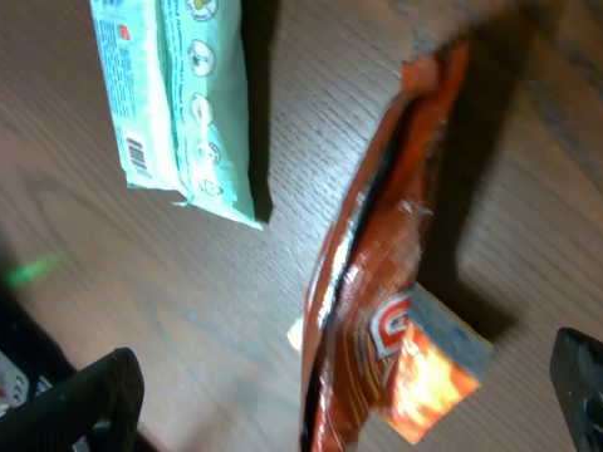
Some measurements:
Checking: how far is pixel column 44, row 402 from my camera right now, in millimetres? Reply in plain English. -> The depth is 73 millimetres.
How much is the distance from pixel column 547, row 313 to pixel column 470, row 119, in millimetres? Reply in plain English. -> I'd say 82 millimetres.
Estimate, in the real 3D scene, the distance from pixel column 324, row 278 to pixel column 44, row 402. (in millimetres) Reply in plain English. -> Somewhere around 83 millimetres.
I want the one farther from the camera, pixel column 357, row 187 or pixel column 547, row 313. Reply in plain English. -> I think pixel column 547, row 313.
